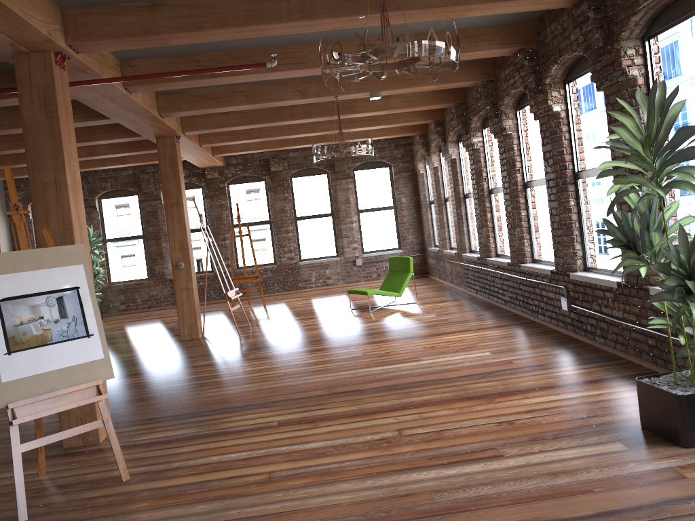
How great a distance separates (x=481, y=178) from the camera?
30.4 feet

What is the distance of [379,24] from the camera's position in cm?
309

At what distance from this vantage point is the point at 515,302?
819 cm

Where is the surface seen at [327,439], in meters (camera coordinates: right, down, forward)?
(-0.14, 1.45, 4.21)

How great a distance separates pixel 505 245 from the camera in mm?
8846

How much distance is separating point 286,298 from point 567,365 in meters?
8.40

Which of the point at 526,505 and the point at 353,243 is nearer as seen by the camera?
the point at 526,505

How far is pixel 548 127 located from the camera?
647 cm

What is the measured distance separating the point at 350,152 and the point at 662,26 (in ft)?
12.3

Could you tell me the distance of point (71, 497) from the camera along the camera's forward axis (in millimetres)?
3734

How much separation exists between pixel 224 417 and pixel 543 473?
8.91 ft

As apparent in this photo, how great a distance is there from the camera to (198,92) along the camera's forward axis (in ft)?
24.9

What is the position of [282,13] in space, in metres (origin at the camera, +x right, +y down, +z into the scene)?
(-0.51, -1.74, 4.76)

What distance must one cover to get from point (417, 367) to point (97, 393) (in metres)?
3.06

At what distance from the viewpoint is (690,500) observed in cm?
285

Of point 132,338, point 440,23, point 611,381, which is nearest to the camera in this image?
point 440,23

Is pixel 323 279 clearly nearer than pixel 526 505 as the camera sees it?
No

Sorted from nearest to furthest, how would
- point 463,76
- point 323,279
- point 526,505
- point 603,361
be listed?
point 526,505 → point 603,361 → point 463,76 → point 323,279

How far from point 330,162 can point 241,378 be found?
323 cm

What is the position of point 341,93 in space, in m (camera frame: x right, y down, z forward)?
(-0.08, -1.79, 7.73)

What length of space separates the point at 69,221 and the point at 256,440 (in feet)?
7.25

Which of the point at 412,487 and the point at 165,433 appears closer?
the point at 412,487

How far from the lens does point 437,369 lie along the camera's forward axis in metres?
5.74
